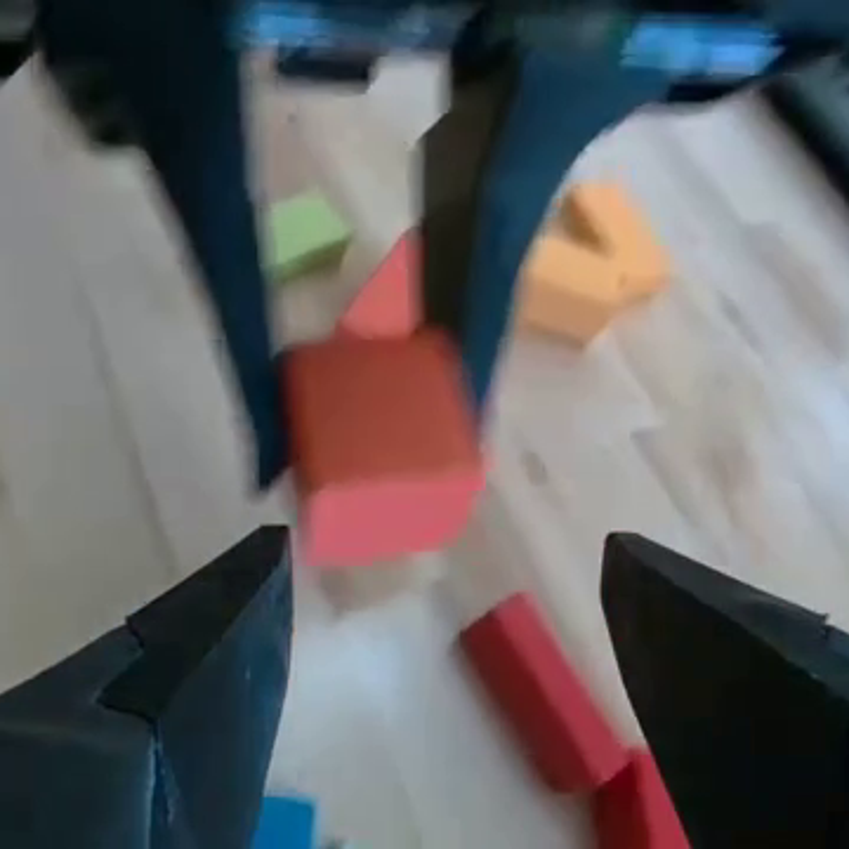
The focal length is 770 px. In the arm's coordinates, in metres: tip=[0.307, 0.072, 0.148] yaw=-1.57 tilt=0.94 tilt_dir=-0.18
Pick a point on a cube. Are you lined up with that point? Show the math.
Cube: pixel (378, 437)
Where the gripper would land if lowered vertically: (300, 747)
Gap right in the image ≈ -0.011 m (measured in the arm's xy plane; from this camera angle, the point appears right of the landing spot)
Gap up in the image ≈ 0.023 m
Image right, in the arm's axes = (cos(yaw), sin(yaw)) = (cos(-1.57), sin(-1.57)) = (0.001, -1.000)
Image up, in the arm's axes = (-sin(yaw), cos(yaw)) = (1.000, 0.001)
Move = gap right × image right + gap up × image up = -0.011 × (0.001, -1.000) + 0.023 × (1.000, 0.001) = (0.023, 0.011) m
New position = tip + move = (0.307, 0.072) + (0.023, 0.011) = (0.330, 0.083) m
Length of the move = √(0.023² + 0.011²) = 0.025 m
Lined up (within 0.02 m)? 0.025 ≥ 0.02, so no
